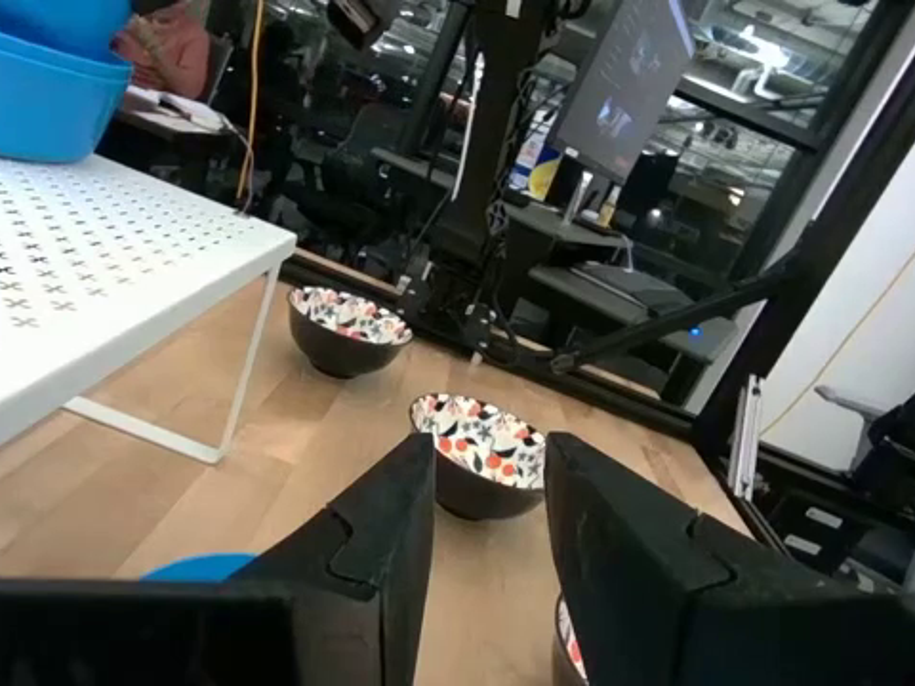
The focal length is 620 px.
| L/R of the floral mini bowl at (487, 444) w.r.t. gripper | Right. |
| gripper advance to level with the floral mini bowl at (487, 444) | 14 inches. |
